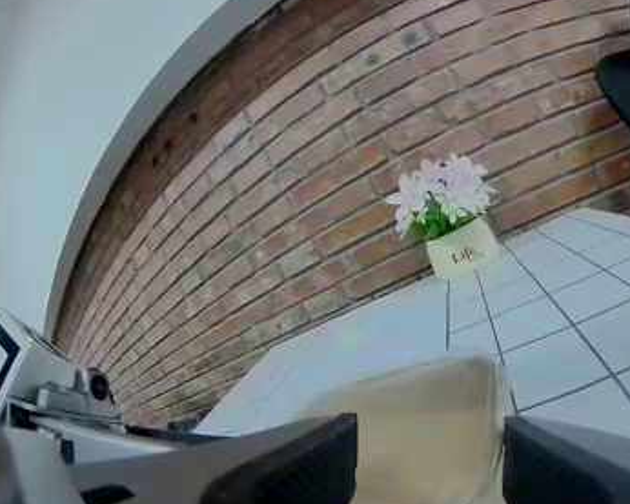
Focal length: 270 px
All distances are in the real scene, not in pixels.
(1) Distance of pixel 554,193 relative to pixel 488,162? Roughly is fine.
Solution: Somewhere around 15 centimeters.
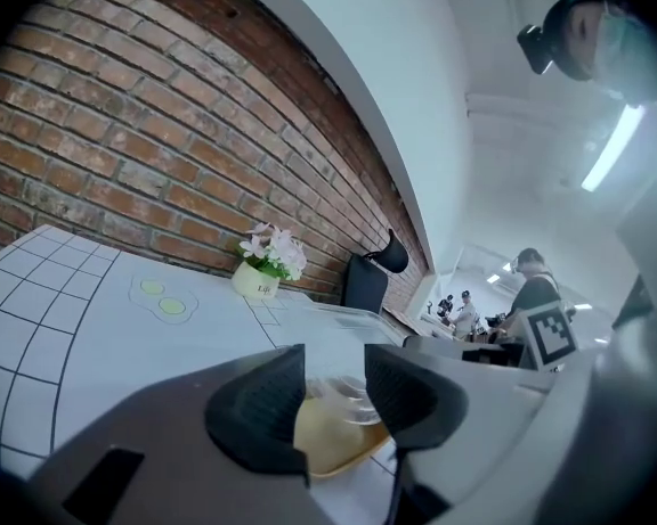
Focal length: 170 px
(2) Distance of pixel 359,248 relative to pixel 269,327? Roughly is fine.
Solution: Somewhere around 67 centimeters.
